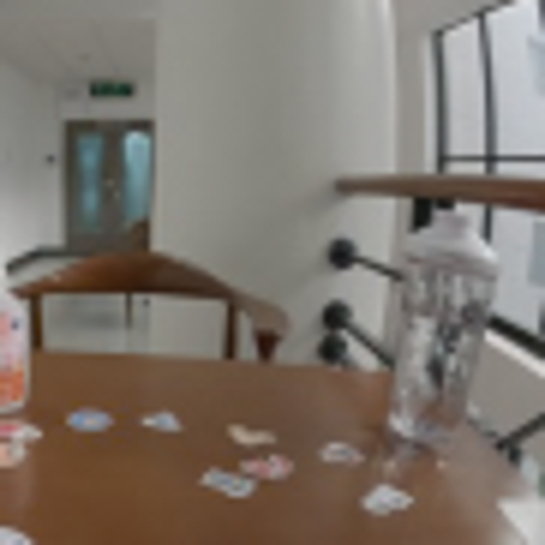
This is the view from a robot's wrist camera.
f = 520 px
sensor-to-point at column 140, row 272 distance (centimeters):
115
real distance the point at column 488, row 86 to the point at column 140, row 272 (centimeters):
544
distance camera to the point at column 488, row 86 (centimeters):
525
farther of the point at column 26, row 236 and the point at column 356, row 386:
point at column 26, row 236
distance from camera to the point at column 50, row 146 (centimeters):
719
